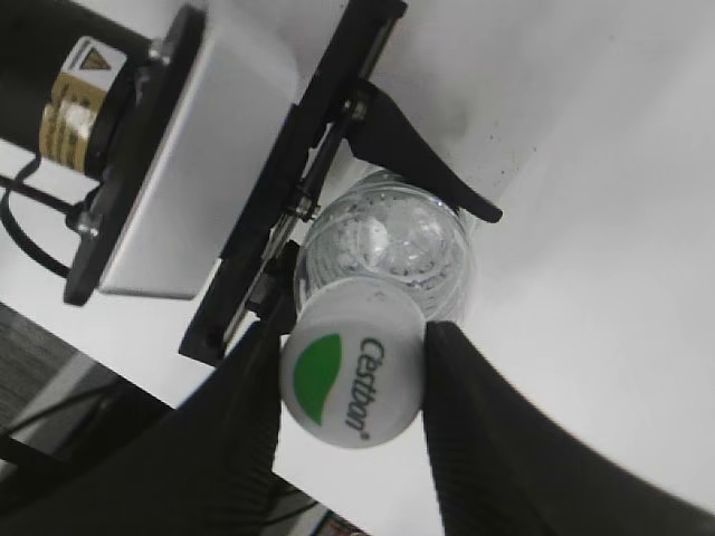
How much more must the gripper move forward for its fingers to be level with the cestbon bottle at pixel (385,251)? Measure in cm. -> 5.9
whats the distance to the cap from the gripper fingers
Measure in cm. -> 1.2
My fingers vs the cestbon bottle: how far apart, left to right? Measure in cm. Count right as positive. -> +1.1
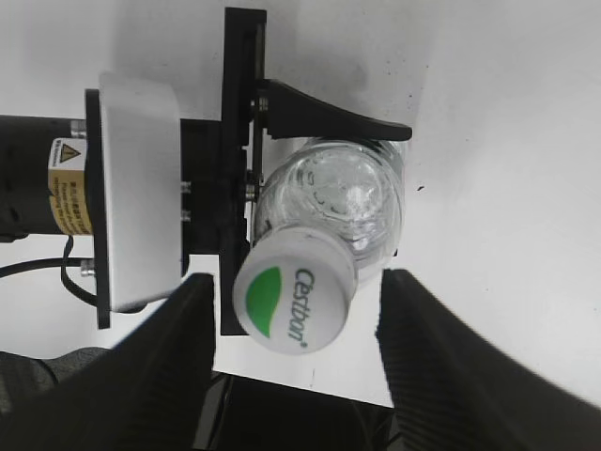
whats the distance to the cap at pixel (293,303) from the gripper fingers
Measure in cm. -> 0.2
